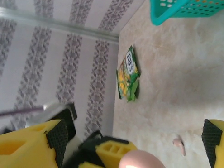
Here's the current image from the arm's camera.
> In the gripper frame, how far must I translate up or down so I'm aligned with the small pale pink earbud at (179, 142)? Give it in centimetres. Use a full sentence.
Relative to where the jaws point in the wrist view, the small pale pink earbud at (179, 142) is 21.3 cm down.
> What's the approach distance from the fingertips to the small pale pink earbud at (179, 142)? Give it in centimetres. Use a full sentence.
The along-axis distance from the fingertips to the small pale pink earbud at (179, 142) works out to 16.7 cm.
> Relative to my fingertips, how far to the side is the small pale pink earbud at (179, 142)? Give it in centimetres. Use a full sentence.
Relative to the jaws, the side-to-side position of the small pale pink earbud at (179, 142) is 8.5 cm right.
